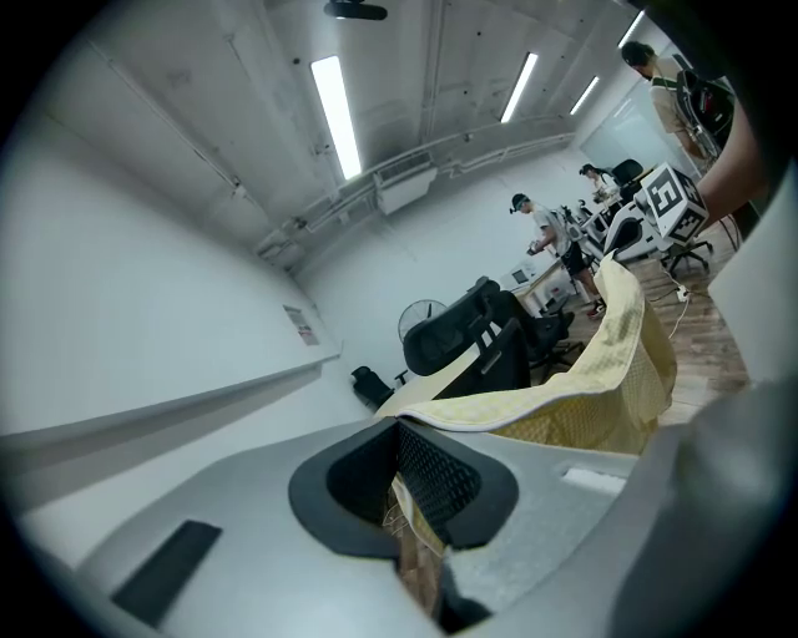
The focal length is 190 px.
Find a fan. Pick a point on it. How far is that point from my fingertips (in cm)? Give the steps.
Where the fingertips would meet: at (414, 406), depth ≈ 11.0 cm
Fan: at (425, 309), depth ≈ 268.9 cm
Forward = object depth - fingertip depth = 268.9 - 11.0 = 257.9 cm
Right of the fingertips ≈ 34.7 cm
Down from the fingertips ≈ -19.4 cm
Total distance = √(forward² + right² + down²) = √(257.9² + 34.7² + (-19.4)²) = 260.9 cm
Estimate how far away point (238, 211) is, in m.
1.41
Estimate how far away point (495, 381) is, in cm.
52.3
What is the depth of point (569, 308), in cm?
234.8
